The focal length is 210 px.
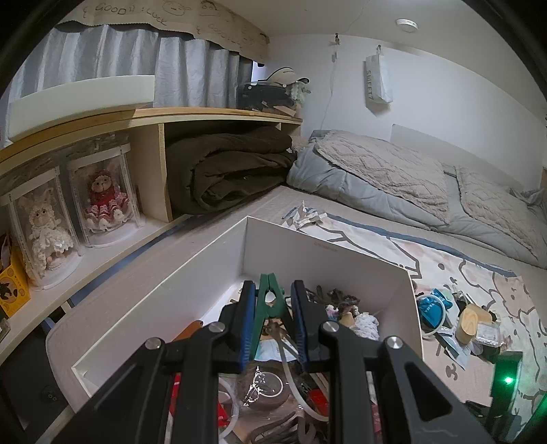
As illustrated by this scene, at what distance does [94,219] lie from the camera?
1.182 feet

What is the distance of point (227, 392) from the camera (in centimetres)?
15.7

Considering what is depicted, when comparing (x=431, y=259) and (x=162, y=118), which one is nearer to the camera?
(x=162, y=118)

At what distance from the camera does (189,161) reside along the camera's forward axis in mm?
424

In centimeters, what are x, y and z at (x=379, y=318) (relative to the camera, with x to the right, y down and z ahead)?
(17.3, 13.4, 28.6)

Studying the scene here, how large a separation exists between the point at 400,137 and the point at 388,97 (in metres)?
0.251

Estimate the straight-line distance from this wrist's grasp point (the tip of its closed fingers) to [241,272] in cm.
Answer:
24.9

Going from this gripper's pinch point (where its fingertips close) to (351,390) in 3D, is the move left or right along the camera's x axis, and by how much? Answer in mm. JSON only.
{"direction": "right", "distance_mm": 24}

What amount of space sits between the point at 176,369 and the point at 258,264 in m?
0.292

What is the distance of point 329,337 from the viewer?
0.240 ft

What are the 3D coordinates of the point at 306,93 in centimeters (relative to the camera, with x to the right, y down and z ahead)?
(20.3, -80.5, 99.4)

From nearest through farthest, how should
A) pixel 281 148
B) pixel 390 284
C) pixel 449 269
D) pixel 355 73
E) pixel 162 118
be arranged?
pixel 390 284 < pixel 162 118 < pixel 449 269 < pixel 281 148 < pixel 355 73

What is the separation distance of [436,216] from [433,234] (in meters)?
0.085

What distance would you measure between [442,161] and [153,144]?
4.584 ft

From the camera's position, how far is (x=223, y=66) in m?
0.797

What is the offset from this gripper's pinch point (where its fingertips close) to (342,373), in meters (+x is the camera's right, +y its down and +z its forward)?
(0.023, 0.010, -0.076)

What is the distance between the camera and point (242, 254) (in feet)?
1.148

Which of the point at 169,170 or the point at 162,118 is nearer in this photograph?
the point at 162,118

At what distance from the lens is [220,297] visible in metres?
0.317

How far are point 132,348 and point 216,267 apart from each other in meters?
0.158

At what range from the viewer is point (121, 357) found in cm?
13.1

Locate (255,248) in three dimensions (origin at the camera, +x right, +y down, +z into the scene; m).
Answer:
(-0.026, 0.023, 0.343)

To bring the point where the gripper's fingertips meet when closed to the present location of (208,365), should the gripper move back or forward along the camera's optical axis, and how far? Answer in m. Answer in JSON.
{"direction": "back", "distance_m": 0.071}

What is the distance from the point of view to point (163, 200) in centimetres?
45.5

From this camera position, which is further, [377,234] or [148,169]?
[377,234]

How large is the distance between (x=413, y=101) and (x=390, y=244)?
0.982 meters

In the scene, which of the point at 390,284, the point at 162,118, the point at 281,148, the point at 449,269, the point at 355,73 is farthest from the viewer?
the point at 355,73
